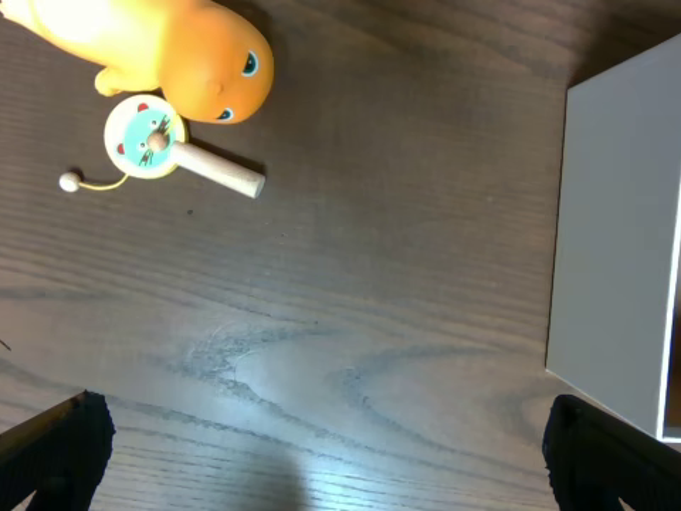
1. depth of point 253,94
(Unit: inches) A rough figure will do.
9
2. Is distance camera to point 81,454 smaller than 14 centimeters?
yes
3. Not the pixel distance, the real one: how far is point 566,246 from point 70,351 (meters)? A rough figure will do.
0.33
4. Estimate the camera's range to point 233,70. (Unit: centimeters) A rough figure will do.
22
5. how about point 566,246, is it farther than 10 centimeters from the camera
yes
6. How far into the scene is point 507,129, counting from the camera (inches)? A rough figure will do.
12
